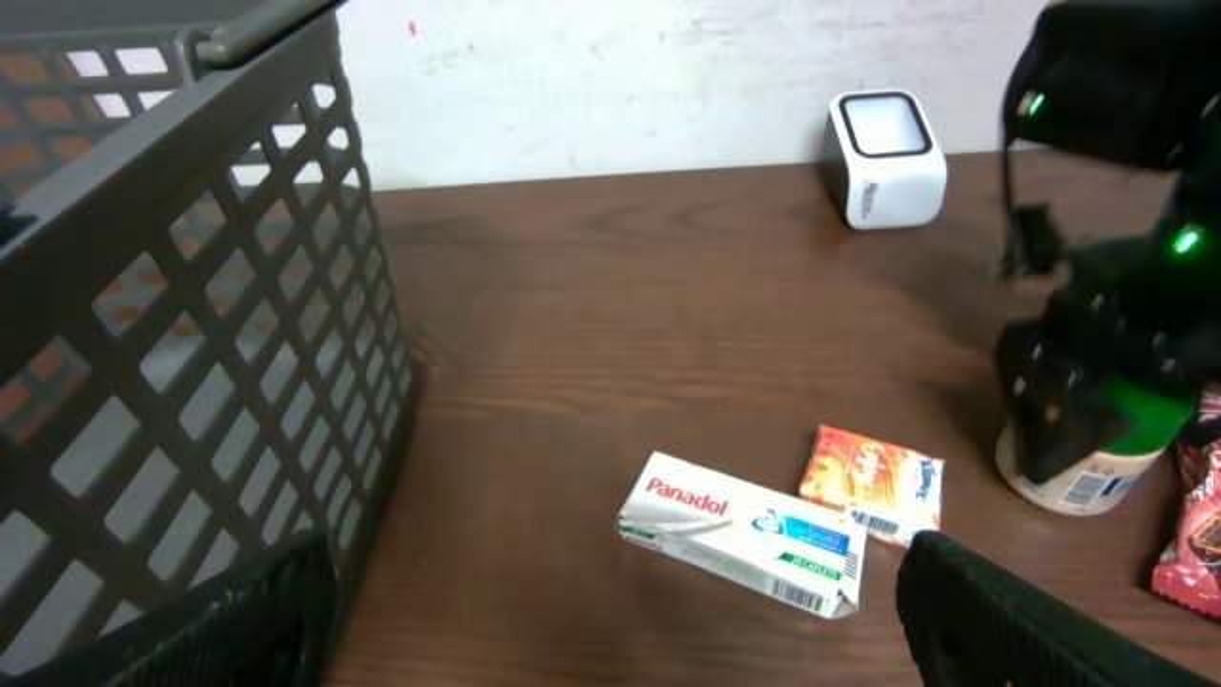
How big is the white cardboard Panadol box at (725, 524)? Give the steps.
True size ~ 12.6 cm
Edge pixels: (634, 489), (860, 576)
Size in pixels = sqrt((860 - 634)**2 + (576 - 489)**2) = 242 px
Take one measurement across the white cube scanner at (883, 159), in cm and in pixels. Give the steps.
True size ~ 12.8 cm
Edge pixels: (880, 92), (887, 228)
Size in pixels = sqrt((887 - 880)**2 + (228 - 92)**2) = 136 px
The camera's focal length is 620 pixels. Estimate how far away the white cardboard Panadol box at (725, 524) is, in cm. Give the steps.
Depth = focal length * true size / size in pixels = 620 * 12.6 / 242 = 32.3 cm
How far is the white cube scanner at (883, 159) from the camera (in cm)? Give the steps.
Depth = focal length * true size / size in pixels = 620 * 12.8 / 136 = 58.4 cm
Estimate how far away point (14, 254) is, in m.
0.124
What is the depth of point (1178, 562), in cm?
31.1
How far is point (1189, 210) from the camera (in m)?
0.249
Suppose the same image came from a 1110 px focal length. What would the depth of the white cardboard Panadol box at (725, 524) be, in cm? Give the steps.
Depth = focal length * true size / size in pixels = 1110 * 12.6 / 242 = 57.8 cm
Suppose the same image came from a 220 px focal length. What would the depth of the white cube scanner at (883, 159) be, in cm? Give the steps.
Depth = focal length * true size / size in pixels = 220 * 12.8 / 136 = 20.7 cm
